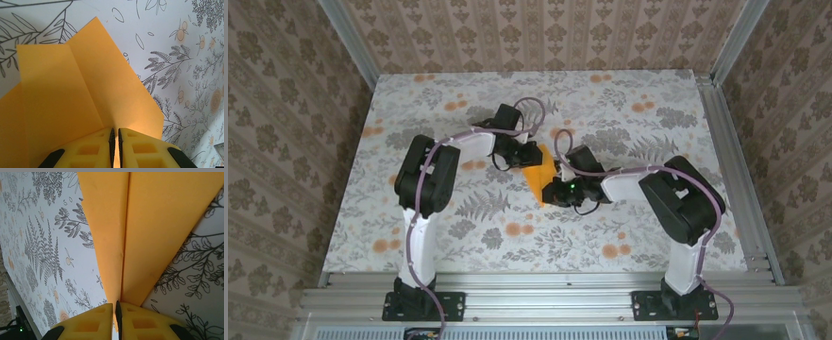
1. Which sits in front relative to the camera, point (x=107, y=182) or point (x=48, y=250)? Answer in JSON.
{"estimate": "point (x=107, y=182)"}
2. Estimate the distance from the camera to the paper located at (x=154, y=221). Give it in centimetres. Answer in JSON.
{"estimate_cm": 6.7}
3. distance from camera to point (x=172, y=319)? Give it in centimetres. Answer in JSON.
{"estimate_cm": 6.7}
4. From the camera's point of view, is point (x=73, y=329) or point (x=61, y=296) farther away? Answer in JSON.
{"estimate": "point (x=61, y=296)"}
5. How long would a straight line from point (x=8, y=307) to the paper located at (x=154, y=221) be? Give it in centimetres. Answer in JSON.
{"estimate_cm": 78.8}
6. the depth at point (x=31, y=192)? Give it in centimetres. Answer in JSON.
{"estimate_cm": 18.7}
